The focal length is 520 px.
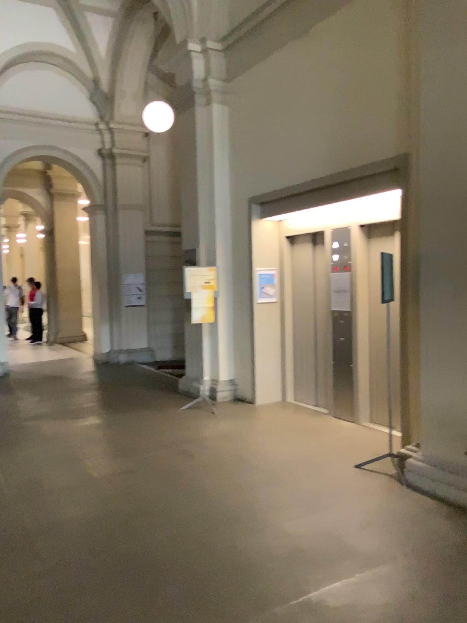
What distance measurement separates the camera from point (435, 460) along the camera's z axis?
3793 millimetres

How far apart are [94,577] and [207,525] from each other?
805mm

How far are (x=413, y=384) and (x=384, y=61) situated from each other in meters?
2.91

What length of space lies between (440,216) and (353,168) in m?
1.42

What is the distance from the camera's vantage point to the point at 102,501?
148 inches

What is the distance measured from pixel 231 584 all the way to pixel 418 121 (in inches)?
134

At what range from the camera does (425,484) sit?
12.3 ft

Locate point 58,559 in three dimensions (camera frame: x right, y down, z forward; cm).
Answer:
(-101, 148, 299)

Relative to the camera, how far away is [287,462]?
4.48 m

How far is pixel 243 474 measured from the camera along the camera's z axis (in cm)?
422

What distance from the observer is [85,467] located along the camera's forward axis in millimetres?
4438

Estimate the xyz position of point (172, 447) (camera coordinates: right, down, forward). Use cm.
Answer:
(-57, 135, 488)

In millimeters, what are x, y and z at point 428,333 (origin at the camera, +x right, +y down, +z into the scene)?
(1464, 215, 3857)

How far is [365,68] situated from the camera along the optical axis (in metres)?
4.88

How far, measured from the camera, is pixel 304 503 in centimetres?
366

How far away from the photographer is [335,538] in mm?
3170

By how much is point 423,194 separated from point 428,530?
2341mm
